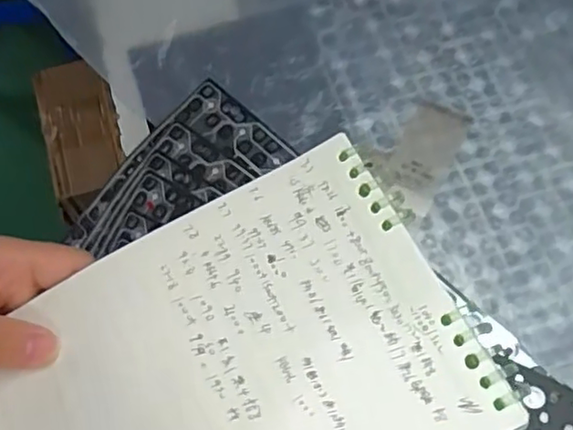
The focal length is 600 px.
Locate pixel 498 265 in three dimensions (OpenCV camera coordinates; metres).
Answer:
(0.097, 0.025, 0.292)

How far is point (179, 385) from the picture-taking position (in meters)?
0.25

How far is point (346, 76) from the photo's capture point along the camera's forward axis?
33.8cm

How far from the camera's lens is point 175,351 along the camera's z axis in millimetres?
252

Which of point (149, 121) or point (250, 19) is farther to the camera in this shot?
point (250, 19)

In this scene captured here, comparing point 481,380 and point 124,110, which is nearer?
point 481,380

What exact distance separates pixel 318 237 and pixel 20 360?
0.14 m

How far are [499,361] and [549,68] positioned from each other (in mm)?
175

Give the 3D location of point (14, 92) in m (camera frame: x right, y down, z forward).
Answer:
(-0.616, -0.273, 1.342)

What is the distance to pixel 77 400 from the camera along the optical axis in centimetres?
25.0

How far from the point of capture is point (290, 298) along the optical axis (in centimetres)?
26.2

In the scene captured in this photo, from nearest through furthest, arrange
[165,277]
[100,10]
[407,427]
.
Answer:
1. [407,427]
2. [165,277]
3. [100,10]

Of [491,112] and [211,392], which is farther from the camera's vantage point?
[491,112]

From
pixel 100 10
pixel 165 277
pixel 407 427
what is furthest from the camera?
pixel 100 10

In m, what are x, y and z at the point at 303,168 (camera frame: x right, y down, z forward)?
(0.007, -0.020, 0.284)

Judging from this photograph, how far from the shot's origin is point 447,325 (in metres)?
0.25

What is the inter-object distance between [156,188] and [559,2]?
0.25 meters

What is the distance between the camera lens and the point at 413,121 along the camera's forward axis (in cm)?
32.5

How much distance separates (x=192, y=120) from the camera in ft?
1.03

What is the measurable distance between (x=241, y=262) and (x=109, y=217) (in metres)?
0.08

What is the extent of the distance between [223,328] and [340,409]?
60 mm

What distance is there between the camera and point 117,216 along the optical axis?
0.30 metres

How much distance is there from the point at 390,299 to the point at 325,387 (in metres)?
0.05
